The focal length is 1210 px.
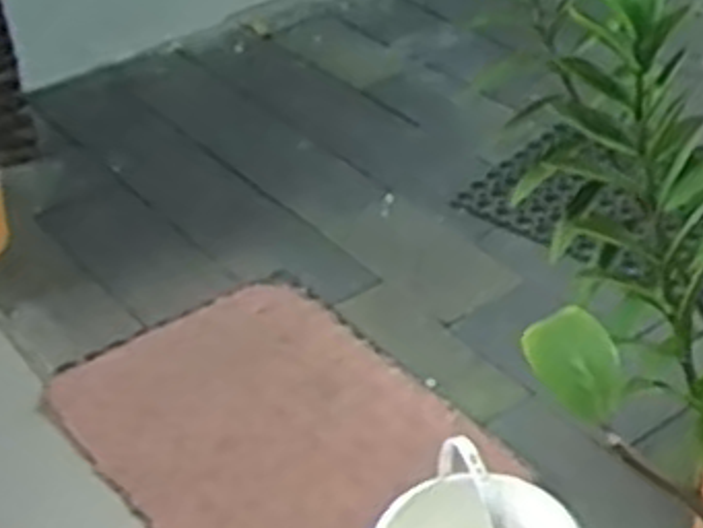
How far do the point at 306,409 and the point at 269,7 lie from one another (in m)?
1.231

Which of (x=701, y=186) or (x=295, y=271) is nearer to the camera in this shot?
(x=701, y=186)

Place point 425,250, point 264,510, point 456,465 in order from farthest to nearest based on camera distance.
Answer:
point 425,250, point 264,510, point 456,465

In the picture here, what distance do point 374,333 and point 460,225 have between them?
24.6 cm

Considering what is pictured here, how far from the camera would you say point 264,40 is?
7.452 feet

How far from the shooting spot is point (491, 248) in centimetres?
164.8

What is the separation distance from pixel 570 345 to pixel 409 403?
73.7cm

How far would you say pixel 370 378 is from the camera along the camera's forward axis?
58.09 inches

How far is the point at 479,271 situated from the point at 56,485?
61.0cm

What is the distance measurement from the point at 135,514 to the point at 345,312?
402 millimetres

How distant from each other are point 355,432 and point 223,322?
0.899 feet

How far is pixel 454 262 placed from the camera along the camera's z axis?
64.73 inches

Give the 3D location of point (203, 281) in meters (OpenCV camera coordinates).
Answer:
(-0.215, 0.025, 1.749)

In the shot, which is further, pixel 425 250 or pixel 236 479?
pixel 425 250

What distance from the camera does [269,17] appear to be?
8.209ft

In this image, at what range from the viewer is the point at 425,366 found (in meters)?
1.540

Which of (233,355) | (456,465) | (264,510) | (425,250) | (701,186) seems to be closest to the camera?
(701,186)

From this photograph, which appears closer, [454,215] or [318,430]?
[318,430]

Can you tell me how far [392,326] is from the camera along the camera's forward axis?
5.162 ft

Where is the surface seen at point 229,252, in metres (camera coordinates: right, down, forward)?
(-0.179, -0.017, 1.775)

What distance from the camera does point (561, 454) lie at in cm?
140.0

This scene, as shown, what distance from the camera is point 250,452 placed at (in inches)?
55.94

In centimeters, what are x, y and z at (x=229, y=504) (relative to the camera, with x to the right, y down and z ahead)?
(-13.3, 26.3, 131.9)
